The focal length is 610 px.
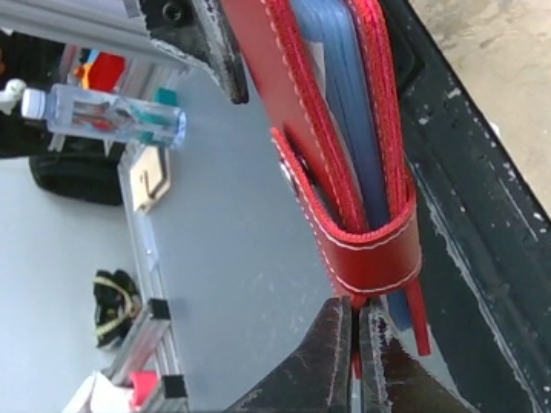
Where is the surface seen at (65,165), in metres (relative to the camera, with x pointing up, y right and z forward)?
(0.179, -0.916, 2.829)

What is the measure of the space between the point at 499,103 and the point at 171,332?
0.55 m

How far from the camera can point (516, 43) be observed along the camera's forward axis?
14.13 inches

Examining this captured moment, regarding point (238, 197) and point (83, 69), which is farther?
point (83, 69)

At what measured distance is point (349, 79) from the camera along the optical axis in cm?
10.3

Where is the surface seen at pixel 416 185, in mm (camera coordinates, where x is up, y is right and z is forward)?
(15, 98, 414)

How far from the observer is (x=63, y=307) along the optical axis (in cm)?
270.5

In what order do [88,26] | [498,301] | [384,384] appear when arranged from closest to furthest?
[384,384], [498,301], [88,26]

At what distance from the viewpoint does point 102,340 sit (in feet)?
8.65

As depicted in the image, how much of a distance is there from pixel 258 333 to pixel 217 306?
0.10 m

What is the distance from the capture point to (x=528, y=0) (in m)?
0.35

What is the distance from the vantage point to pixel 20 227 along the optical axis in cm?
284.6

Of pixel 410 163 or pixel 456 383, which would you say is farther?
pixel 410 163

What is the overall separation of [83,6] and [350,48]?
0.70m

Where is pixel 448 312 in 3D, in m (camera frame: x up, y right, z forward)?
(-0.068, 0.112, 0.377)

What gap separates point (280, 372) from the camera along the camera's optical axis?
0.308ft

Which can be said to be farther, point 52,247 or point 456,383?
point 52,247

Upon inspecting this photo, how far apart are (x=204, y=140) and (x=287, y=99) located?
644mm

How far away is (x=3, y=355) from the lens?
2497 millimetres

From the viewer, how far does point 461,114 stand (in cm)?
39.1

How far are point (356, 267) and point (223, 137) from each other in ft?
1.95

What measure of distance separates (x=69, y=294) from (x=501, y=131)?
2633 millimetres

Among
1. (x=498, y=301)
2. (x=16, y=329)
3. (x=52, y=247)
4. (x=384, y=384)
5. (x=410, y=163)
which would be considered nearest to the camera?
(x=384, y=384)
